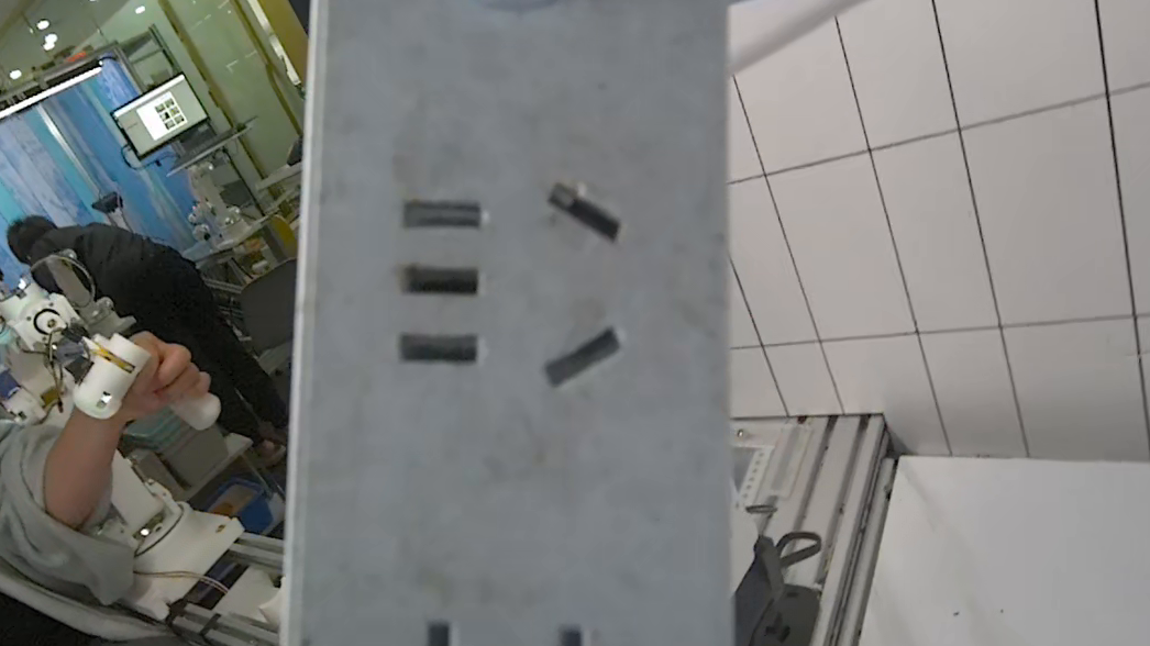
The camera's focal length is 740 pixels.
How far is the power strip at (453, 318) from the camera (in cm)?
7.6
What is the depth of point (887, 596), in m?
0.561
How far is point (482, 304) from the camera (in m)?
0.076
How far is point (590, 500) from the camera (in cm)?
7.5
